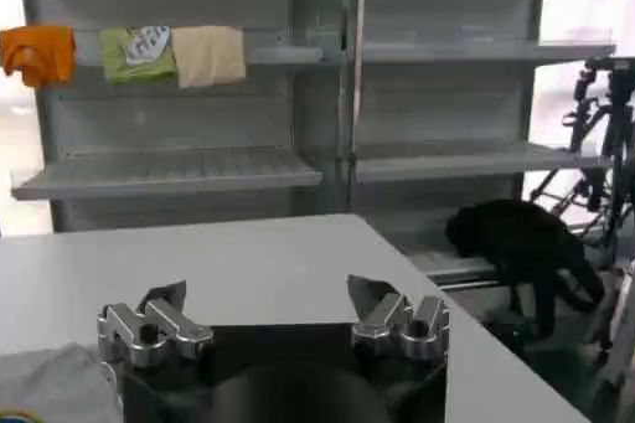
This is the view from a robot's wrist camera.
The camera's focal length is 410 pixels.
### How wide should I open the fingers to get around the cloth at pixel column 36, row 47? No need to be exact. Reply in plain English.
About 0.18 m.

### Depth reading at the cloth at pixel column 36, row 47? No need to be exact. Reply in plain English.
Approximately 1.05 m.

